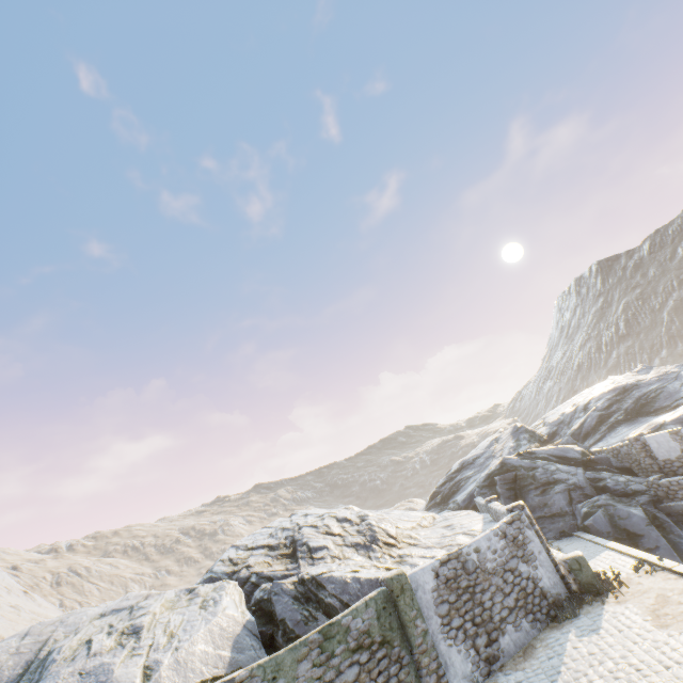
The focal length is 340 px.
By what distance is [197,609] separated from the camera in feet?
37.6

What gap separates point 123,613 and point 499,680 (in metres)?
12.5

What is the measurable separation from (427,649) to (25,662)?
40.8 feet

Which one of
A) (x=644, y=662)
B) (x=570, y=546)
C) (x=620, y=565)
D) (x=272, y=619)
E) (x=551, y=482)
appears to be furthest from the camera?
(x=551, y=482)

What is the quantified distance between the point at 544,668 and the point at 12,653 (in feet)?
53.0

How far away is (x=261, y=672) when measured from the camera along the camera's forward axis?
808cm

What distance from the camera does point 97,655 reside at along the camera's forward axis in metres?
9.47

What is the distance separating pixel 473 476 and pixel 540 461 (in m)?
7.75

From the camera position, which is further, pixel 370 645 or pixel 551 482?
pixel 551 482

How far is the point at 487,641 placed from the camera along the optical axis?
10008 mm

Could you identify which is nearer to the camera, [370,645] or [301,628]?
[370,645]

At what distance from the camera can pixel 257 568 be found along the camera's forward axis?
16.0 m

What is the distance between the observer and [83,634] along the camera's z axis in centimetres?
1085

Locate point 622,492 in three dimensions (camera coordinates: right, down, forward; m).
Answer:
(14.99, 8.05, 18.20)

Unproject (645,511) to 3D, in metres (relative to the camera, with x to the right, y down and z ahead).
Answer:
(15.34, 8.60, 17.25)

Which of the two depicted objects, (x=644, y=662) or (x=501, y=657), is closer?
(x=644, y=662)

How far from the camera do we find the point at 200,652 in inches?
383

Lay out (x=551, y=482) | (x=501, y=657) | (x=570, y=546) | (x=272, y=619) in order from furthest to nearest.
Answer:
(x=551, y=482) > (x=570, y=546) > (x=272, y=619) > (x=501, y=657)

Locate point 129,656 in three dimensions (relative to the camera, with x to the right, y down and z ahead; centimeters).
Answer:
(-579, 862, 934)

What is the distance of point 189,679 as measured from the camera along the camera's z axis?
9.05 metres

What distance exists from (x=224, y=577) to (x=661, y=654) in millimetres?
15179

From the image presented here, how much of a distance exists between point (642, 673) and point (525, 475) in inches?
592

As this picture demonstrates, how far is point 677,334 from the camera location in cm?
7981
